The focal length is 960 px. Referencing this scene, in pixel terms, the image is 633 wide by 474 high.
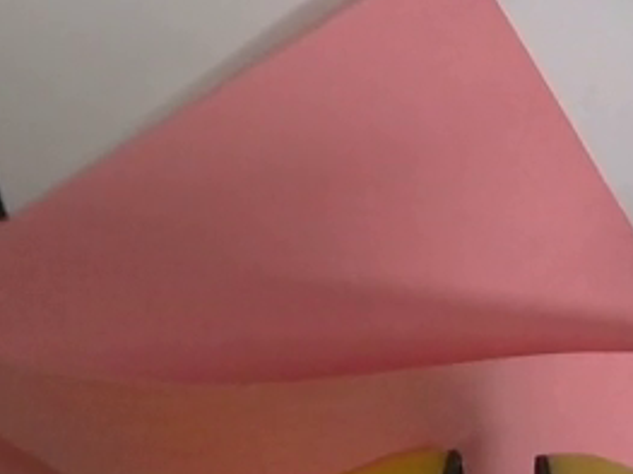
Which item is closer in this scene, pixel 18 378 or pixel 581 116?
pixel 18 378

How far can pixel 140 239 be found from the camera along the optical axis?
9.8cm

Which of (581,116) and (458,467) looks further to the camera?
(581,116)

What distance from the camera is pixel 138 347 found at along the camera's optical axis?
9.8 cm

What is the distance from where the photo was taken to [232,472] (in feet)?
0.33

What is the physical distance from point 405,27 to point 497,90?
1.4 centimetres

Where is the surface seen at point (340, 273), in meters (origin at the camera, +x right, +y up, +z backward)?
(0.003, -0.004, -0.106)

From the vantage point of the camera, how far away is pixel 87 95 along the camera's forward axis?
0.318 feet

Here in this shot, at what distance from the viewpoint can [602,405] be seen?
0.12 m

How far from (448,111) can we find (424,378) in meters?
0.03

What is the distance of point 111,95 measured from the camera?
9.8 centimetres

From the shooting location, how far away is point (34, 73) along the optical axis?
3.75 inches

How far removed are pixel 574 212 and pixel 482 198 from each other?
14 millimetres

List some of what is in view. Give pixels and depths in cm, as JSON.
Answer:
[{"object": "sheet", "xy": [321, 265], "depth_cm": 10.5}]

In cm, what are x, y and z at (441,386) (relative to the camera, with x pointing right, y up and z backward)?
(1.4, -1.7, -10.9)

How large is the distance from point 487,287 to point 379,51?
31 millimetres

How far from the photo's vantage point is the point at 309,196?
105 mm
